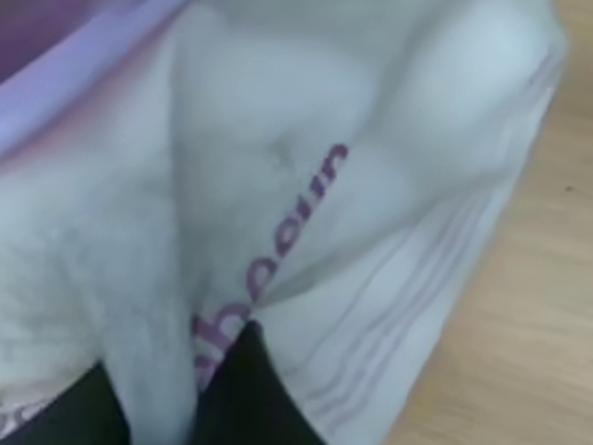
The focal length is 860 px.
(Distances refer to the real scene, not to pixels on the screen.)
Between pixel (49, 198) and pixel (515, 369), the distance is 15.9 centimeters.
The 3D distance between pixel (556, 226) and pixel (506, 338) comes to 4.0 centimeters.
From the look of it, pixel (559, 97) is 27.7 centimeters from the camera.
